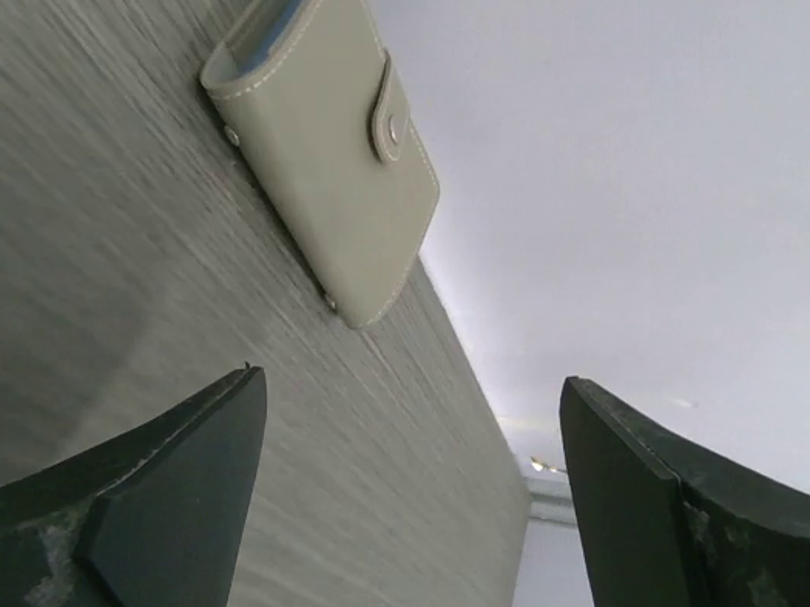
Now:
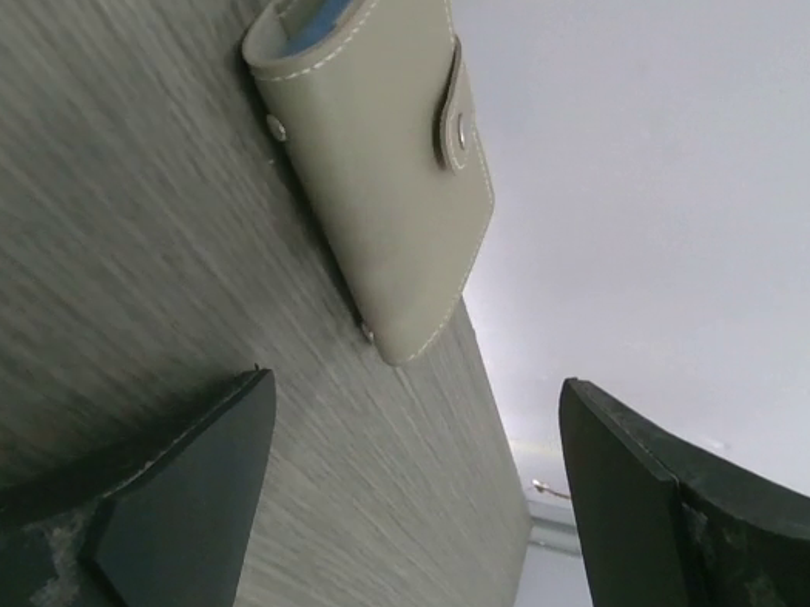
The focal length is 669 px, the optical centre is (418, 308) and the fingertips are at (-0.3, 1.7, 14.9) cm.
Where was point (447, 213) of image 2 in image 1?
[392, 198]
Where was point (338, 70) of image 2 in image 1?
[274, 87]
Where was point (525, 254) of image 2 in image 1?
[482, 233]
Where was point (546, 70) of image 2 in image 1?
[473, 71]
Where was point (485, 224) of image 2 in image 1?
[432, 207]
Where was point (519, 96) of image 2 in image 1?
[454, 95]
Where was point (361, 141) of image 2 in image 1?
[301, 141]
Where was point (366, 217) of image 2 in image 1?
[313, 203]
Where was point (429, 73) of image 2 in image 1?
[362, 84]
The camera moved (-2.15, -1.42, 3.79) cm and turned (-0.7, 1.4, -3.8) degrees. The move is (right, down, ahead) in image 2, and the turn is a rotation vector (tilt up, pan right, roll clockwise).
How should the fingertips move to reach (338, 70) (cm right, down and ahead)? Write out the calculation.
In image 1: (274, 87)
Lens distortion: small
Corrected for the turn = (274, 87) rotated by (0.7, -1.4, 3.8) degrees = (272, 67)
Shift in x = 272 - 338 = -66 px
Pixels from centre = 272 - 418 = -146 px
Depth = (focal length * move right - pixels from centre * move ahead) / shift = (669 * (-2.15) - (-146) * 3.79) / (-66) = (-1438.35 - (-553.34)) / (-66) = -885.01 / (-66) = 13.4 cm
Right of the camera = (x - centre x) * depth / focal length = (338 - 418) * 13.4 / 669 = -1.6 cm
Down from the camera = (y - centre y) * depth / focal length = (70 - 308) * 13.4 / 669 = -4.8 cm
From the fingertips = (right, down, depth) - fingertips = (-1.6, -4.8, 13.4) - (-0.3, 1.7, 14.9) = (-1.3, -6.5, -1.5) cm
Is that point where the fingertips would close? no
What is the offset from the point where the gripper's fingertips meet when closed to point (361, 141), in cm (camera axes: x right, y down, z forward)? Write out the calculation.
In image 1: (301, 141)
Lens distortion: small
Corrected for the turn = (301, 141) rotated by (0.7, -1.4, 3.8) degrees = (295, 124)
Shift in x = 295 - 361 = -66 px
Pixels from centre = 295 - 418 = -123 px
Depth = (focal length * move right - pixels from centre * move ahead) / shift = (669 * (-2.15) - (-123) * 3.79) / (-66) = (-1438.35 - (-466.17)) / (-66) = -972.18 / (-66) = 14.7 cm
Right of the camera = (x - centre x) * depth / focal length = (361 - 418) * 14.7 / 669 = -1.3 cm
Down from the camera = (y - centre y) * depth / focal length = (141 - 308) * 14.7 / 669 = -3.7 cm
From the fingertips = (right, down, depth) - fingertips = (-1.3, -3.7, 14.7) - (-0.3, 1.7, 14.9) = (-1.0, -5.4, -0.2) cm
Is that point where the fingertips would close? no
